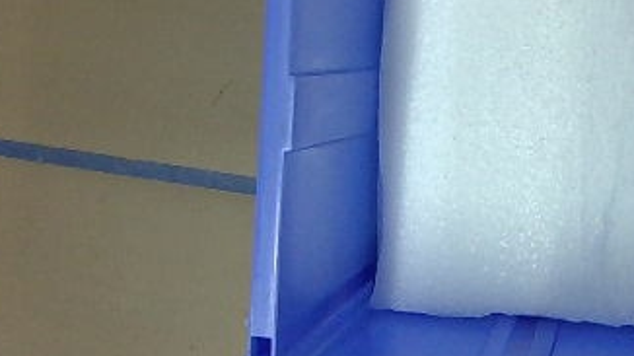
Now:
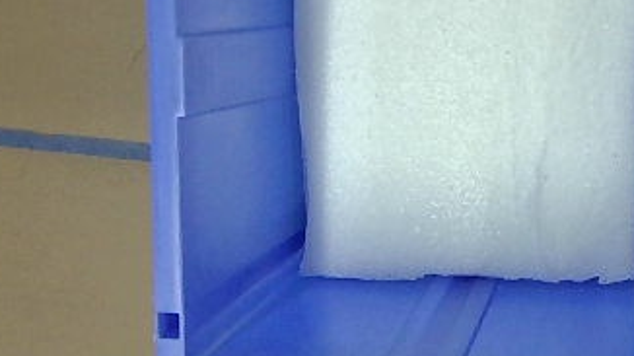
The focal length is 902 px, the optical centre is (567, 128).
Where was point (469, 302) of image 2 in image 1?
[535, 341]
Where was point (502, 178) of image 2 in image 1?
[571, 223]
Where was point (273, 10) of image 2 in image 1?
[363, 53]
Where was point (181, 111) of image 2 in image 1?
[288, 146]
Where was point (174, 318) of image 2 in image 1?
[265, 342]
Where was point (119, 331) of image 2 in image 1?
[186, 355]
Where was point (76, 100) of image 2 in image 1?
[162, 129]
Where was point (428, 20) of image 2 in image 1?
[508, 69]
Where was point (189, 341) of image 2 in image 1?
out of view
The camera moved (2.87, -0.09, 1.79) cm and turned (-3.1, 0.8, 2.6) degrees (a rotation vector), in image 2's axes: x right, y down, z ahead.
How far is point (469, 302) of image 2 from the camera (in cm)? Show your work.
Same point in image 1: (535, 341)
Lens distortion: small
With the camera's turn undone = (535, 341) rotated by (3.1, -0.8, -2.6) degrees = (531, 292)
Shift in x = 531 - 469 = 62 px
Pixels from centre = 531 - 567 = -36 px
Depth = (focal length * move right - pixels from centre * move ahead) / shift = (902 * 2.87 - (-36) * 1.79) / 62 = (2588.74 - (-64.44)) / 62 = 2653.18 / 62 = 42.8 cm
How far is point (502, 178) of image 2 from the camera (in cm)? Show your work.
Same point in image 1: (571, 223)
Lens distortion: small
With the camera's turn undone = (571, 223) rotated by (3.1, -0.8, -2.6) degrees = (562, 174)
Shift in x = 562 - 502 = 60 px
Pixels from centre = 562 - 567 = -5 px
Depth = (focal length * move right - pixels from centre * move ahead) / shift = (902 * 2.87 - (-5) * 1.79) / 60 = (2588.74 - (-8.95)) / 60 = 2597.69 / 60 = 43.3 cm
